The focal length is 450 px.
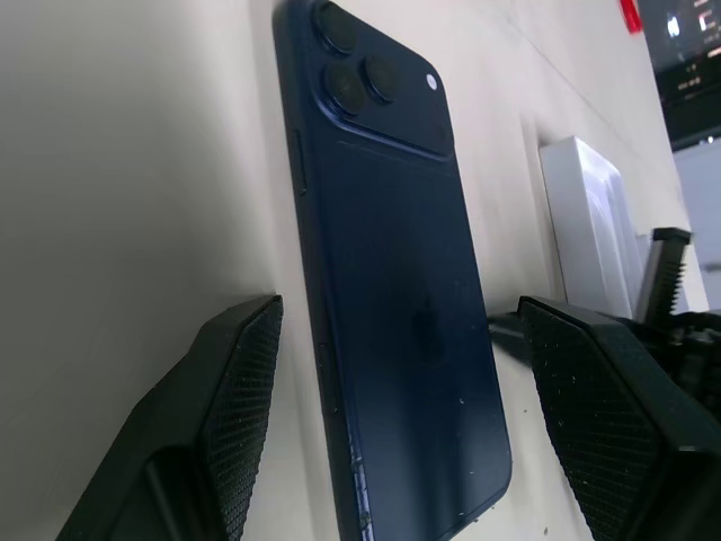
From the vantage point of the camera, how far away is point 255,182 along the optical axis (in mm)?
107

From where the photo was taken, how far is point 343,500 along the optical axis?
0.10 meters

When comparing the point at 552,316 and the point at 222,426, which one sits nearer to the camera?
the point at 222,426

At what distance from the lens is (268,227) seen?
107 millimetres

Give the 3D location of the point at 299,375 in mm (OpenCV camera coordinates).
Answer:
(-15, 24, 106)

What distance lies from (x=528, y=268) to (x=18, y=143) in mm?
198

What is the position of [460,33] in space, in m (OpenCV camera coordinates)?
(0.047, -0.113, 0.208)

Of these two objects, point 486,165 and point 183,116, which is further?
point 486,165

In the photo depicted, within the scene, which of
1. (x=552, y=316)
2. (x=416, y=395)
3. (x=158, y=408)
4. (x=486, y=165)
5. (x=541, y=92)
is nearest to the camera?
(x=158, y=408)

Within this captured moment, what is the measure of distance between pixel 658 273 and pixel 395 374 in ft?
0.45

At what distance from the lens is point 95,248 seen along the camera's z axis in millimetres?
78

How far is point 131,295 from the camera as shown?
0.08 m

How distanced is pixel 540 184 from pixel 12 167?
23.6 cm

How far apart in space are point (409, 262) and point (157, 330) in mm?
73

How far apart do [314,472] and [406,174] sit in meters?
0.09

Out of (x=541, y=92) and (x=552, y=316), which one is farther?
(x=541, y=92)

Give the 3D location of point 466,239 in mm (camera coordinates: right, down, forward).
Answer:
(37, -12, 158)

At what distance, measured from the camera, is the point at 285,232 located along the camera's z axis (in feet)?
0.36

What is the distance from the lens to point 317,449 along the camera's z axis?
0.10 m

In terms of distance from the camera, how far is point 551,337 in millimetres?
88

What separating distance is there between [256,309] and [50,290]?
0.117ft

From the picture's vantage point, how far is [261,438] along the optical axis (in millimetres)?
90

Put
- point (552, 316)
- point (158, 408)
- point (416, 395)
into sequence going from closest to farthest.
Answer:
point (158, 408) < point (552, 316) < point (416, 395)
